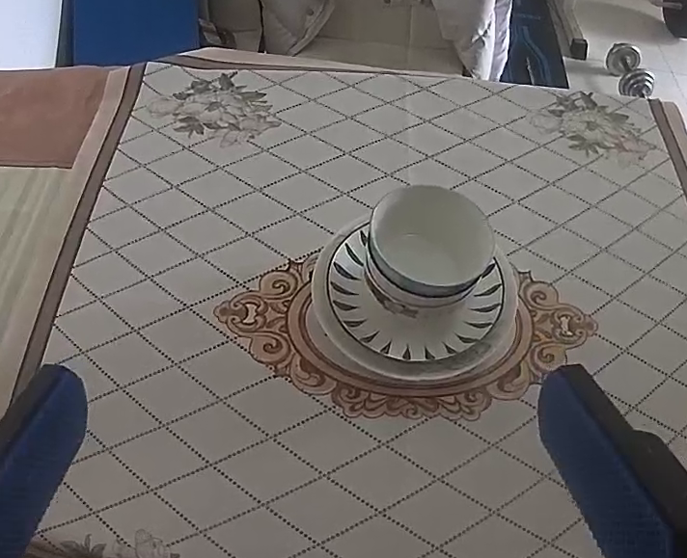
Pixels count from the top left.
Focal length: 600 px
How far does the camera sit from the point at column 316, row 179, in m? 0.718
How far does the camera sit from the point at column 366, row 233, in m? 0.627
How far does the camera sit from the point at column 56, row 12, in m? 1.087
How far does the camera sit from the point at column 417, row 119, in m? 0.776
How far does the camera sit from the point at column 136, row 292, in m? 0.628
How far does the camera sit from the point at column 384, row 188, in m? 0.710
